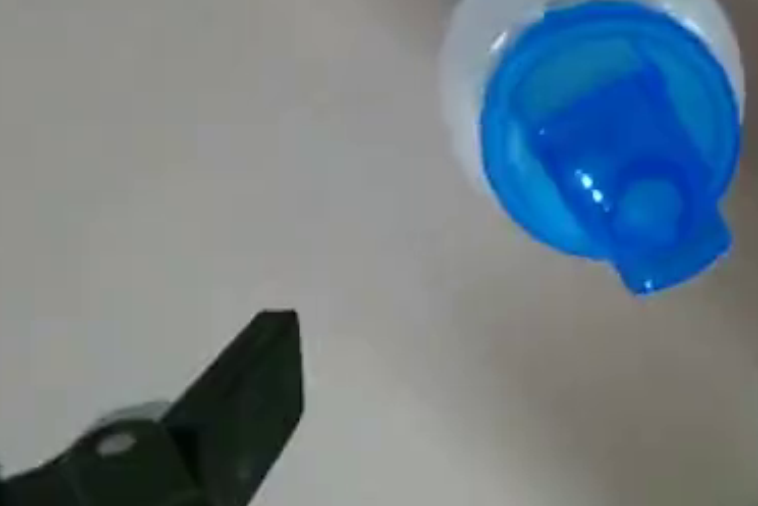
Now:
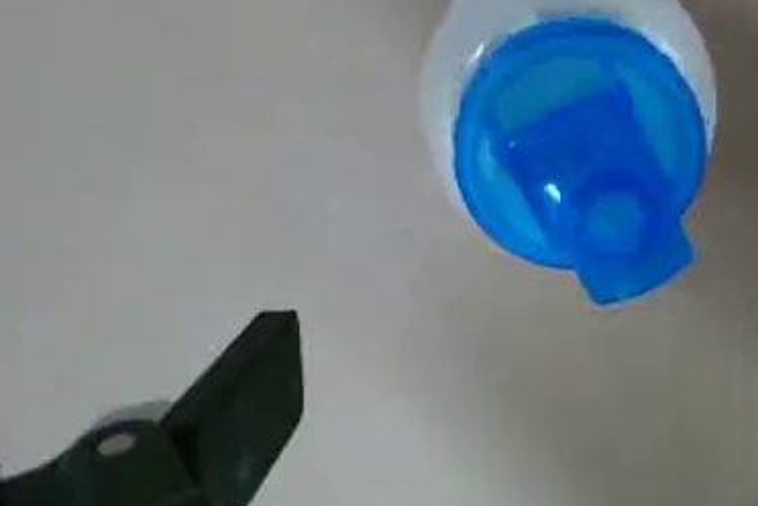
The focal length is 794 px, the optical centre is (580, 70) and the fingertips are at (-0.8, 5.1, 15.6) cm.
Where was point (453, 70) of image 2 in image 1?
[475, 58]
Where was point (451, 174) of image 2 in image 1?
[478, 164]
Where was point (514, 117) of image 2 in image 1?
[543, 103]
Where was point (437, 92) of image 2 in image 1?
[458, 82]
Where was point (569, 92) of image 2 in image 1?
[599, 76]
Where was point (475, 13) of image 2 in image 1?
out of view
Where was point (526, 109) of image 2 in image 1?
[555, 94]
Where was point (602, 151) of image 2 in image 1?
[635, 136]
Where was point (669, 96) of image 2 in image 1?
[702, 78]
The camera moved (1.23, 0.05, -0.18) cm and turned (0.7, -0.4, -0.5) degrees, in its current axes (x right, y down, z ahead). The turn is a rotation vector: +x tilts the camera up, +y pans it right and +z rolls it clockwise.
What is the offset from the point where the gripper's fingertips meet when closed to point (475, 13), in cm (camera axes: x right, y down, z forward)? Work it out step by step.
Same point in image 1: out of view, so can't triangulate
Depth ≈ 21.4 cm
Right of the camera = (x − centre x) × depth / focal length = (475 − 580) × 21.4 / 794 = -2.8 cm
Down from the camera = (y − centre y) × depth / focal length = (13 − 70) × 21.4 / 794 = -1.5 cm
From the fingertips = (right, down, depth) − fingertips = (-2.8, -1.5, 21.4) − (-0.8, 5.1, 15.6) = (-2.0, -6.6, 5.8) cm
Would closing now pinch that exact spot? no
